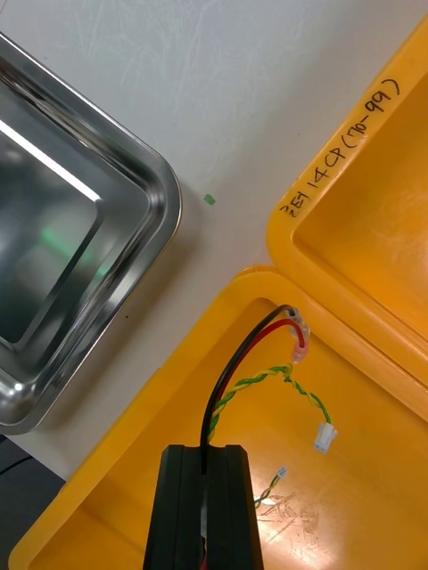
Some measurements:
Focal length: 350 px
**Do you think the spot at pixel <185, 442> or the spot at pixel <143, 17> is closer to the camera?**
The nearer one is the spot at pixel <143, 17>.

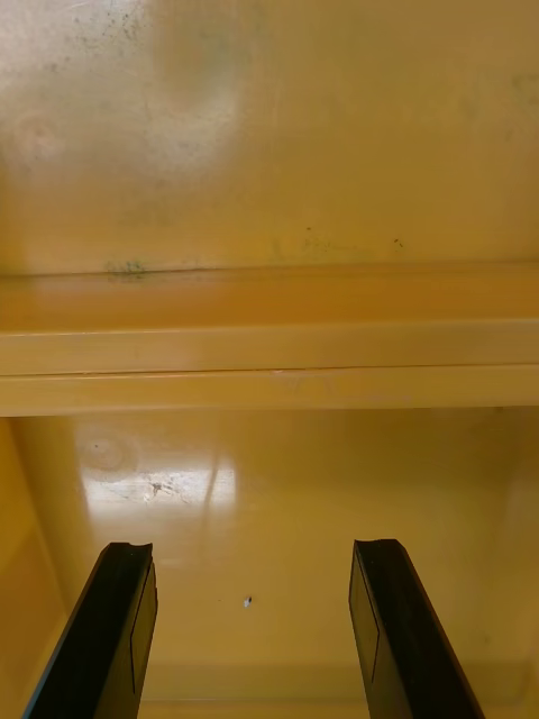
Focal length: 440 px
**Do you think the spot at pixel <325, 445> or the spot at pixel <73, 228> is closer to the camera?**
The nearer one is the spot at pixel <73, 228>.

